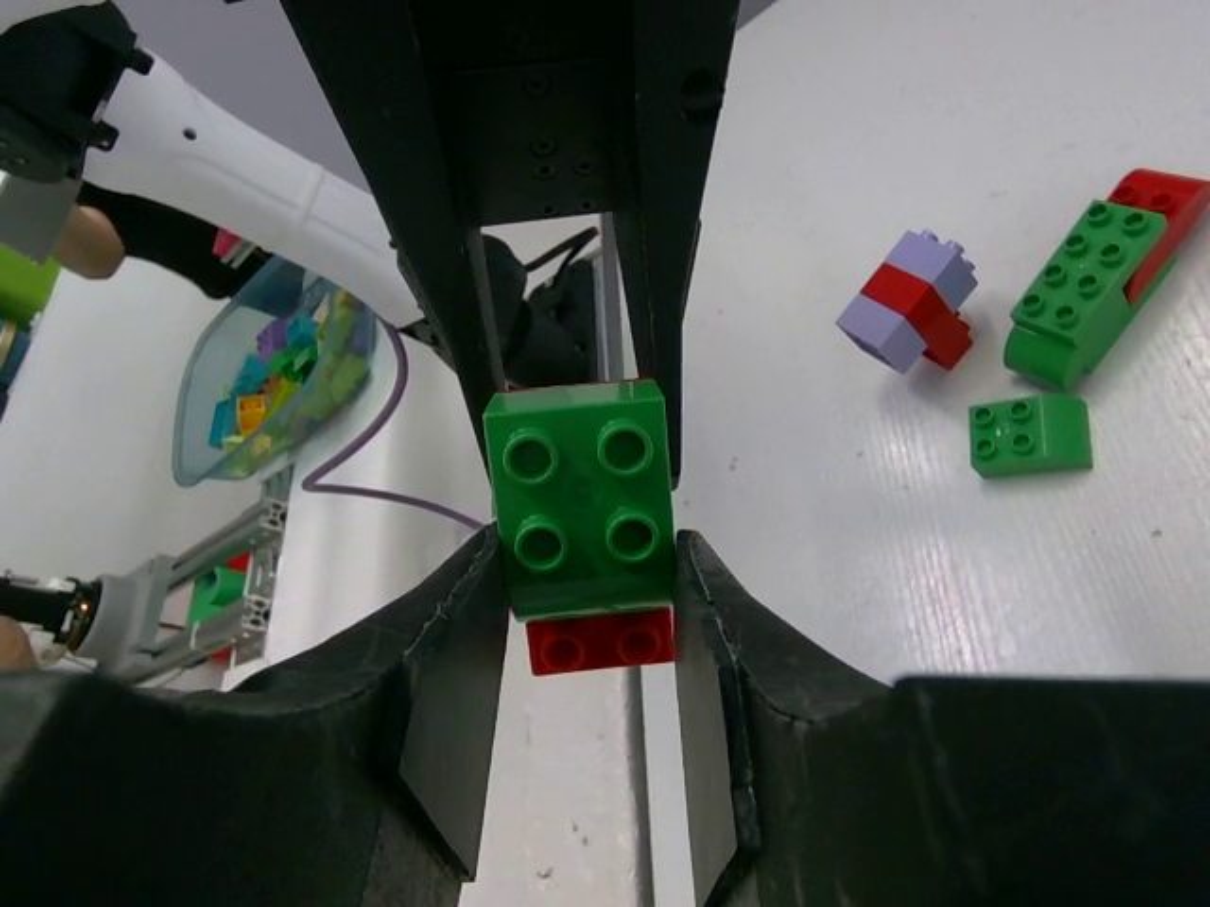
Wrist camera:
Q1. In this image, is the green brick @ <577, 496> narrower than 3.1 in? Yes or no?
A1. Yes.

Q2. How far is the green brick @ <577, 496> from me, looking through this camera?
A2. 13.6 cm.

